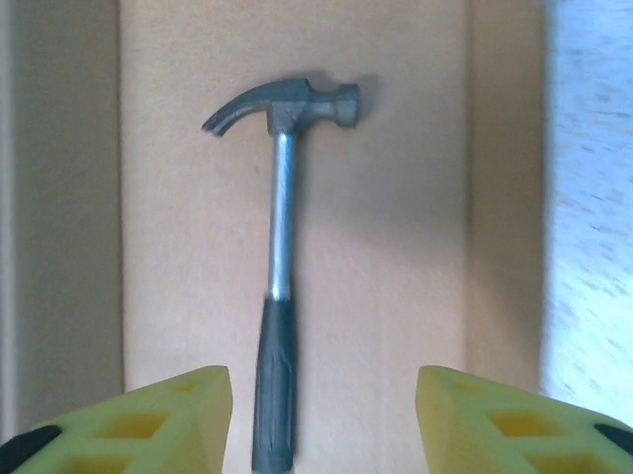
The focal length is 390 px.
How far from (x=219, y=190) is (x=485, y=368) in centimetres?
14.2

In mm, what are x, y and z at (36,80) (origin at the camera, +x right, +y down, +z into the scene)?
(-105, -60, 143)

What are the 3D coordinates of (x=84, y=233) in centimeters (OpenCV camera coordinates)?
(-10.0, -0.3, 16.4)

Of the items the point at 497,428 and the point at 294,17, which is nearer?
the point at 497,428

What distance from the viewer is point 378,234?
17.1cm

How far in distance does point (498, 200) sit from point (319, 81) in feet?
0.31

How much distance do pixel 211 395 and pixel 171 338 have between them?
113mm

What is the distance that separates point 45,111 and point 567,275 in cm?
22.1

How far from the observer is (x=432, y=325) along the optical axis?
169 millimetres

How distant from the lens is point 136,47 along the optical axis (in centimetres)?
17.9

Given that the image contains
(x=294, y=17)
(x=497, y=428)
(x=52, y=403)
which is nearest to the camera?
(x=497, y=428)

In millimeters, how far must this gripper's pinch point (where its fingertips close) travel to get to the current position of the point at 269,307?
75

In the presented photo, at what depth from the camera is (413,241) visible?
0.17 meters

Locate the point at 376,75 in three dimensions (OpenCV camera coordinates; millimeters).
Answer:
(26, -72, 169)

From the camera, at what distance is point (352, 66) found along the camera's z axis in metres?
0.17

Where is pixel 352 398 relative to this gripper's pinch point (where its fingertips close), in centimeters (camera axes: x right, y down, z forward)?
(1.4, 3.6, 8.1)

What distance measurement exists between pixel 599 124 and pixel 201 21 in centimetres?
18.0

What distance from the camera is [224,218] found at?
177 millimetres

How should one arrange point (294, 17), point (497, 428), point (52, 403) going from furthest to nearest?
point (294, 17)
point (52, 403)
point (497, 428)

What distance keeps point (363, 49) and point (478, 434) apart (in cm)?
15.7

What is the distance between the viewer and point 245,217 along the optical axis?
0.18 metres

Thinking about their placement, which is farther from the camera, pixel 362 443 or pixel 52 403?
pixel 362 443

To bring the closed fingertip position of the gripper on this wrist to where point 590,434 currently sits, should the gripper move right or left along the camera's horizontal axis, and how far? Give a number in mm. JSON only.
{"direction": "right", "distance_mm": 42}

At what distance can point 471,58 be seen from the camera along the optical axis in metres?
0.16

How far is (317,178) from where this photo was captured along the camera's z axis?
0.17 meters

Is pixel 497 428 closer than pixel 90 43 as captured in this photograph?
Yes

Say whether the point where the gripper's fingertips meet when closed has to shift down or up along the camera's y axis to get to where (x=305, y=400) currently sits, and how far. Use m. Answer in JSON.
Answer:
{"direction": "down", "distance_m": 0.038}
